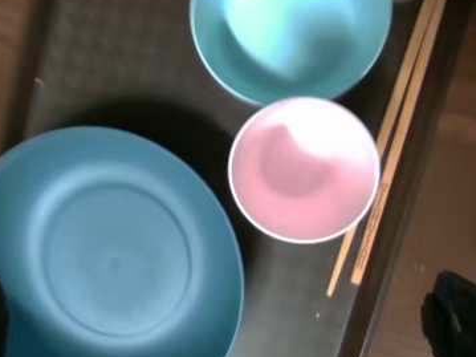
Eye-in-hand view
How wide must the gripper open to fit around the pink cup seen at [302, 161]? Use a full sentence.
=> Side to side, the width of the pink cup seen at [302, 161] is about 7.7 cm.
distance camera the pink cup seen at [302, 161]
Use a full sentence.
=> The estimated depth of the pink cup seen at [302, 161] from the camera is 24.4 cm.
